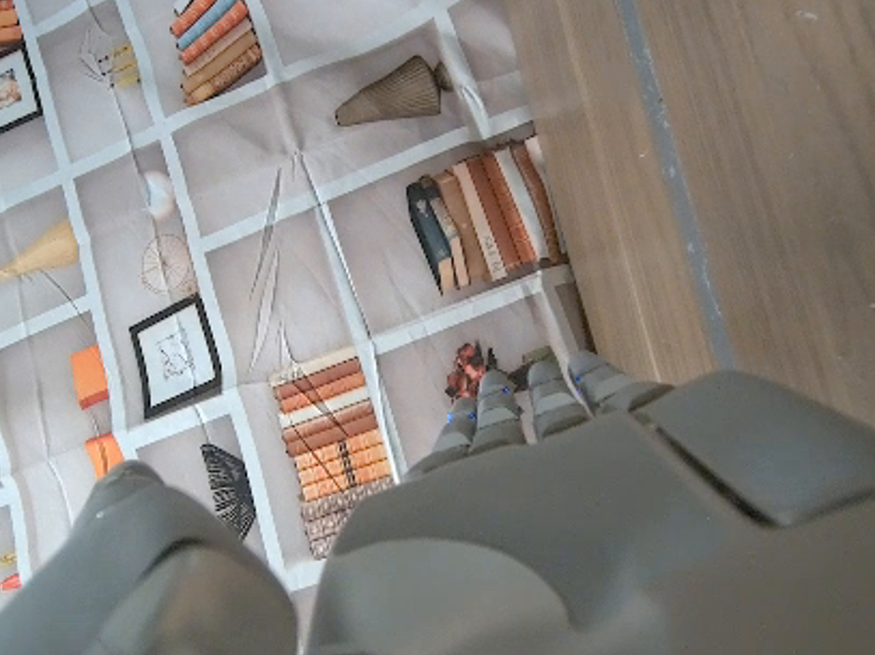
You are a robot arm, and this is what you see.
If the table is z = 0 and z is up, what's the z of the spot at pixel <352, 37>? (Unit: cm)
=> Around 17.2 centimetres
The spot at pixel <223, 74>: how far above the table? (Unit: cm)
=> Around 33.5 centimetres
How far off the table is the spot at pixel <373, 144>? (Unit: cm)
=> Around 17.4 centimetres
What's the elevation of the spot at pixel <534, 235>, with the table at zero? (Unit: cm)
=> Around 3.0 centimetres
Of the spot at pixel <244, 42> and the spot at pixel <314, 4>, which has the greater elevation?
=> The spot at pixel <244, 42>
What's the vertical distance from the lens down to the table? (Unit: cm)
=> Around 12.1 centimetres
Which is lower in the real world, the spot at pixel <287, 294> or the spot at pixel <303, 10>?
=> The spot at pixel <303, 10>
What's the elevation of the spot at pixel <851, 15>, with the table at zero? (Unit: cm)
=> Around 0.0 centimetres
